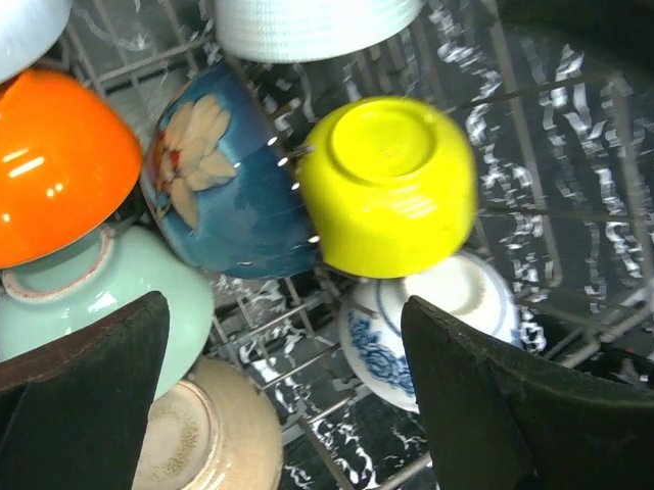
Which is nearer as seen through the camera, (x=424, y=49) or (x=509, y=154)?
(x=424, y=49)

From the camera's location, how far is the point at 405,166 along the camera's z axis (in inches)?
9.07

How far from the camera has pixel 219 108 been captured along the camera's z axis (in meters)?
0.19

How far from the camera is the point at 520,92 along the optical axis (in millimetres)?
438

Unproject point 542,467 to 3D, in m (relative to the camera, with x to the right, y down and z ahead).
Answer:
(0.033, 0.034, 0.070)

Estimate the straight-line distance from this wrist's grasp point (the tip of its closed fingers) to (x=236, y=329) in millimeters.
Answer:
219

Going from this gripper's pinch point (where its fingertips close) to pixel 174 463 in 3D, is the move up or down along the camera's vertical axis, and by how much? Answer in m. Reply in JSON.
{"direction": "down", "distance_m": 0.087}

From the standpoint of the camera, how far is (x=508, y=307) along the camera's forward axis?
0.892 ft

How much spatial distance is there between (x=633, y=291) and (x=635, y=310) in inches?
0.96

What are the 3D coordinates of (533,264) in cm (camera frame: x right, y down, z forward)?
(21.4, 2.1, 47.6)

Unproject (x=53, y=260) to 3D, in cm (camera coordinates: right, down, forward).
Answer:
(-12.6, 0.7, 19.3)

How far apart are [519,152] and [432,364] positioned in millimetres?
386

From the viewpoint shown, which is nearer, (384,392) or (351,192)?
(351,192)

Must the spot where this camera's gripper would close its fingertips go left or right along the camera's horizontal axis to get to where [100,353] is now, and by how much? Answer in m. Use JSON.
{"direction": "left", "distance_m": 0.034}

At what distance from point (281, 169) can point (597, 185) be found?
1.439ft

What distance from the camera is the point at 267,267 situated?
22.0 centimetres

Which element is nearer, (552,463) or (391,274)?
(552,463)

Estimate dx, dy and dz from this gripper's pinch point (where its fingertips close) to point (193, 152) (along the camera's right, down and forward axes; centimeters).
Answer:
(-4.5, -6.0, 4.4)

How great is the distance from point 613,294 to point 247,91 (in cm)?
51.4

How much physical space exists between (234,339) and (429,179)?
209 millimetres

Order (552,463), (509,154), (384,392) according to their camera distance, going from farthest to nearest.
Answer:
(509,154) → (384,392) → (552,463)

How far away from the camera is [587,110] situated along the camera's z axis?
0.48 metres

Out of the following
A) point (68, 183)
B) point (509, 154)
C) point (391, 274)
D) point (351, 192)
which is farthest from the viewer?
point (509, 154)

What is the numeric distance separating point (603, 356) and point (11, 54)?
595 millimetres

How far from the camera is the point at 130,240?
214 mm

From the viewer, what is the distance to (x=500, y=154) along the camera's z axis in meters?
0.44

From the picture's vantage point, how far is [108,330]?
3.94 inches
